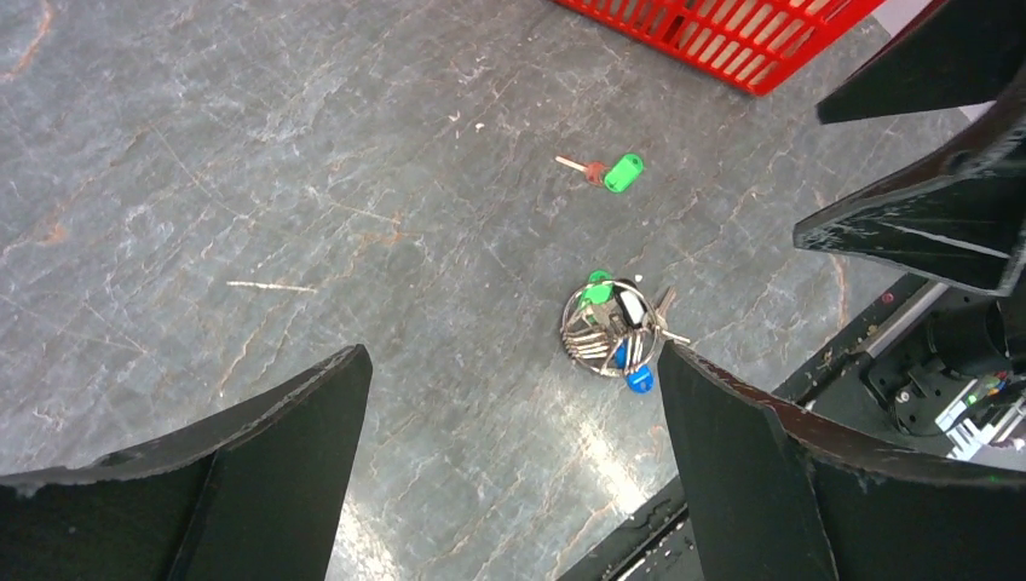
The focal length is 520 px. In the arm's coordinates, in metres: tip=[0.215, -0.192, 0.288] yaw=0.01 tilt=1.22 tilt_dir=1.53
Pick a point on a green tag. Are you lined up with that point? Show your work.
Green tag: pixel (628, 168)
Going straight down, the gripper lands at: (464, 430)
Gap right in the image: about 0.145 m
Gap up in the image: about 0.244 m
Image right, in the arm's axes = (cos(yaw), sin(yaw)) = (cos(0.01), sin(0.01)) = (1.000, 0.010)
Image up, in the arm's axes = (-sin(yaw), cos(yaw)) = (-0.010, 1.000)
Move = gap right * image right + gap up * image up = 0.145 * (1.000, 0.010) + 0.244 * (-0.010, 1.000) = (0.143, 0.245) m
Target = tip + move = (0.215, -0.192) + (0.143, 0.245) = (0.358, 0.053) m
Length of the move = sqrt(0.143^2 + 0.245^2) = 0.284 m
Lined up (within 0.02 m)? 0.284 >= 0.02, so no
